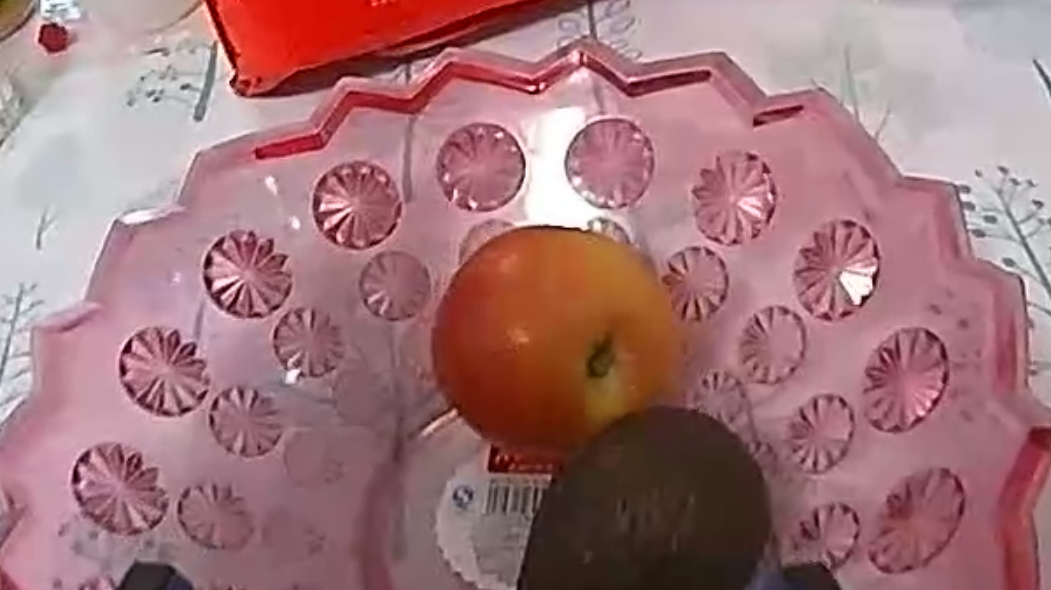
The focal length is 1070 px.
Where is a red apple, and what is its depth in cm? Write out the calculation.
Position in the image: (556, 331)
Edge pixels: (446, 391), (657, 277)
Apparent size = sqrt((657 - 446)**2 + (391 - 277)**2) = 240 px
True size ~ 6.6 cm
Distance = focal length * true size / apparent size = 1070 * 6.6 / 240 = 29.4 cm
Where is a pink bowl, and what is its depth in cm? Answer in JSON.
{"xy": [233, 410], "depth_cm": 32.3}
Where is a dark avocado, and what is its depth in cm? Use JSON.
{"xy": [652, 520], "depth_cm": 24.3}
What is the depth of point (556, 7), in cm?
47.9
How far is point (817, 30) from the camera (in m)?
0.436
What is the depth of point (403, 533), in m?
0.313
